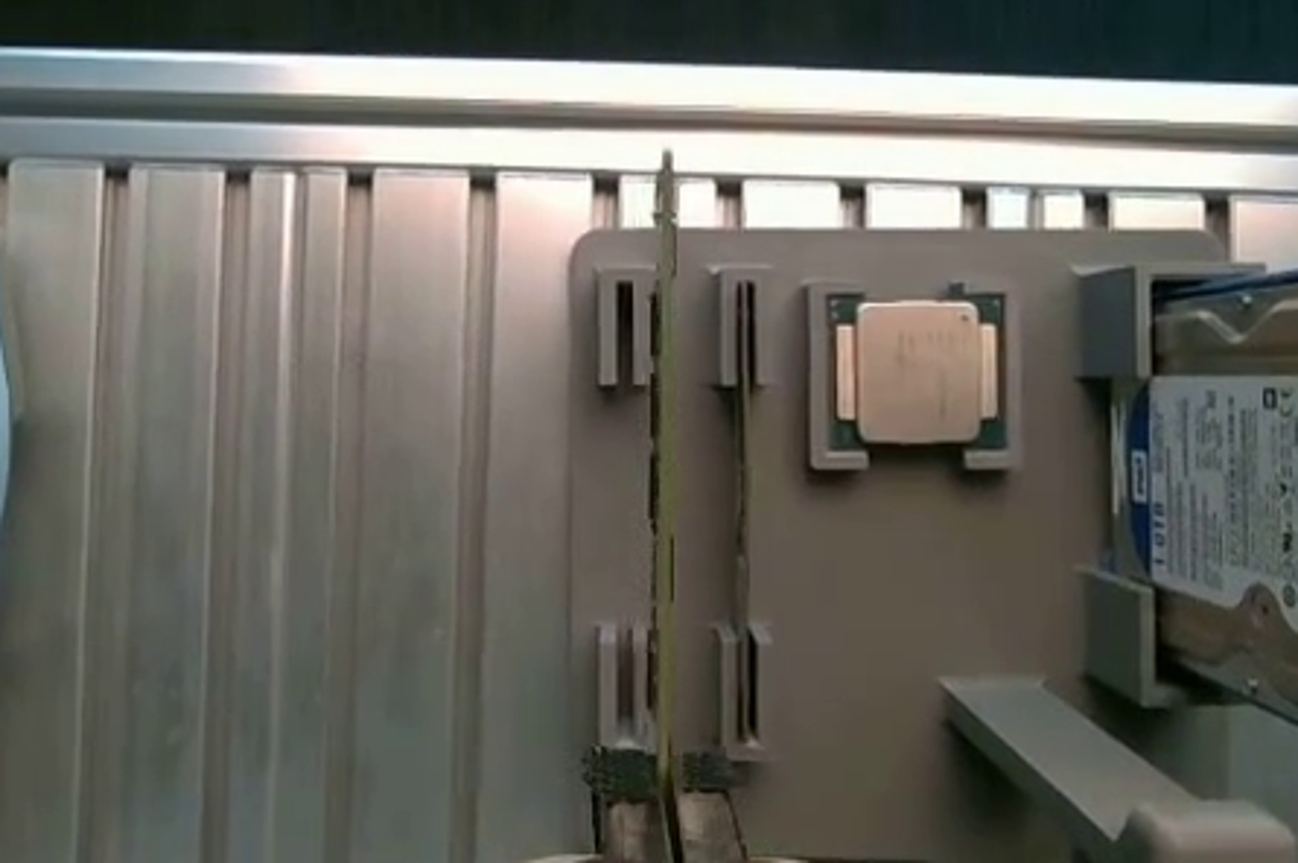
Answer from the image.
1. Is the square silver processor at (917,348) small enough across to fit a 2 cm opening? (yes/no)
no
